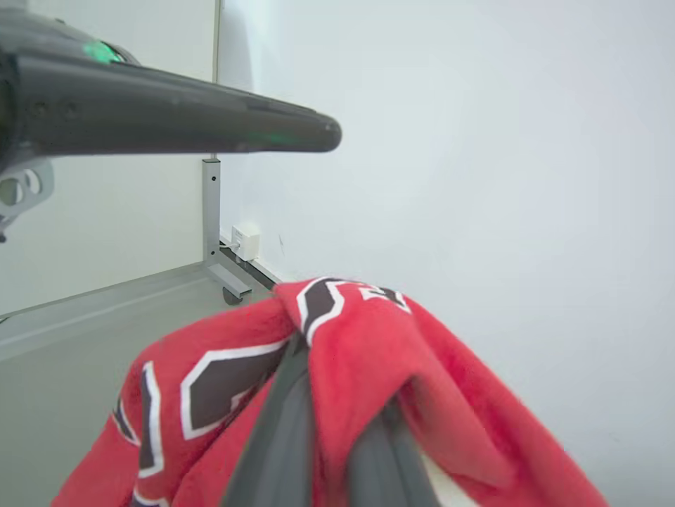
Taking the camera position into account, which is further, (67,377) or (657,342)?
(67,377)

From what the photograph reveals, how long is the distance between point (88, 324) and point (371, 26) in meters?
0.923

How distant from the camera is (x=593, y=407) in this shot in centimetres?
52.7

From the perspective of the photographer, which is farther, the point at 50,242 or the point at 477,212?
the point at 50,242

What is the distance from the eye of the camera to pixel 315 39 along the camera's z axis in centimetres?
76.6

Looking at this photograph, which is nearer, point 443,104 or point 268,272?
point 443,104

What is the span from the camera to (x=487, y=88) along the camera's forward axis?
553mm

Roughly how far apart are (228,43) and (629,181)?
96.9 cm

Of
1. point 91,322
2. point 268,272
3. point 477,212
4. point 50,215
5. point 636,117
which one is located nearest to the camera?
point 636,117

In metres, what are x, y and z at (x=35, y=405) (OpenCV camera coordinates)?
(-0.591, 0.294, 0.621)

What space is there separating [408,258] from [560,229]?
0.282 m

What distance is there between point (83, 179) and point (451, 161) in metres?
0.732

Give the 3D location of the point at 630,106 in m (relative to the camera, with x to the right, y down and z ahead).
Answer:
(0.377, -0.190, 0.438)

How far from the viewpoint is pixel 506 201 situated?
566 mm

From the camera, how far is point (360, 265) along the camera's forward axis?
0.816 metres

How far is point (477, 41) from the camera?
550mm

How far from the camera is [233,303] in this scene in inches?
37.89

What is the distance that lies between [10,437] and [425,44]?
39.67 inches

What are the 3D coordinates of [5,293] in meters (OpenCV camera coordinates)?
(-0.699, 0.083, 0.685)

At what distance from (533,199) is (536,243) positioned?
0.231 feet

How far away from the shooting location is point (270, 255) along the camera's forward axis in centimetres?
106.4

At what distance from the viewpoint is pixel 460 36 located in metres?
0.565

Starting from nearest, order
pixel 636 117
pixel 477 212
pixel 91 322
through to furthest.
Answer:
pixel 636 117
pixel 477 212
pixel 91 322
